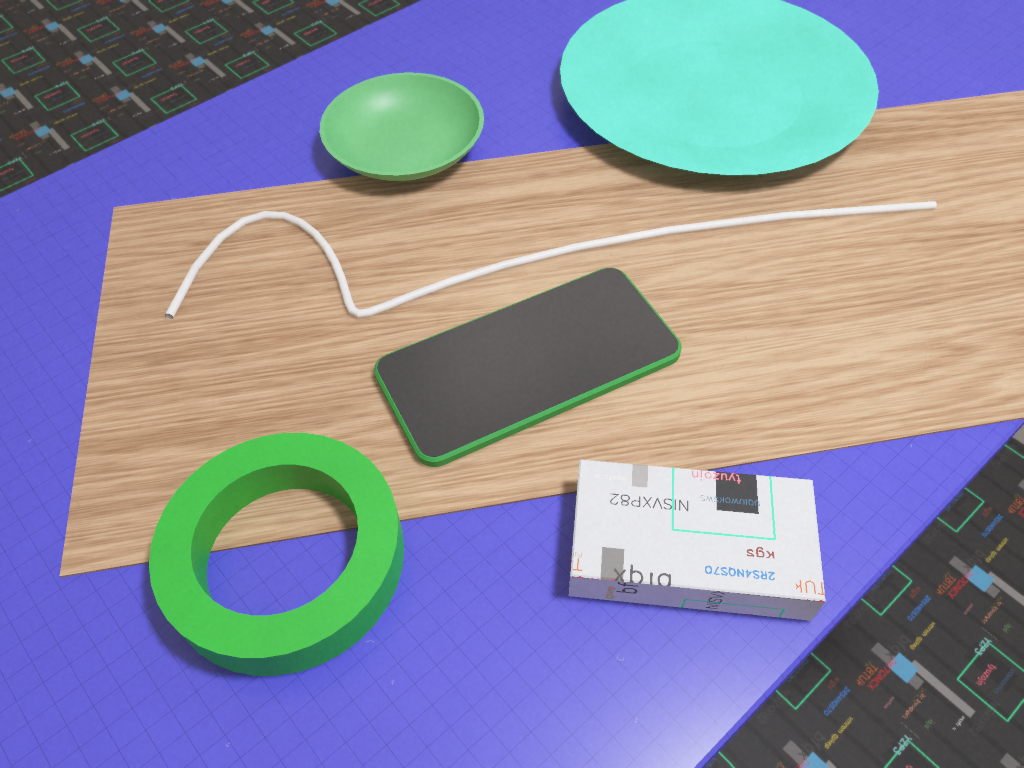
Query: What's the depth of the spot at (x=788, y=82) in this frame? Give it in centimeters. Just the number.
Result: 62
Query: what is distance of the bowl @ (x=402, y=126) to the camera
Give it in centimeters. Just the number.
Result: 60
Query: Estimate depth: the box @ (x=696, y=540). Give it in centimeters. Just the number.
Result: 39
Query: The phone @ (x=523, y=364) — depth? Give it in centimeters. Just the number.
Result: 47
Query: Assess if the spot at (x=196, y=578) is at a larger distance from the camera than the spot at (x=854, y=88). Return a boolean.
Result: false
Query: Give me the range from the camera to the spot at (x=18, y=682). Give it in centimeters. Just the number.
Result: 38
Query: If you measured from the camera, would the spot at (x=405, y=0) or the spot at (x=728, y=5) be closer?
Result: spot at (x=728, y=5)
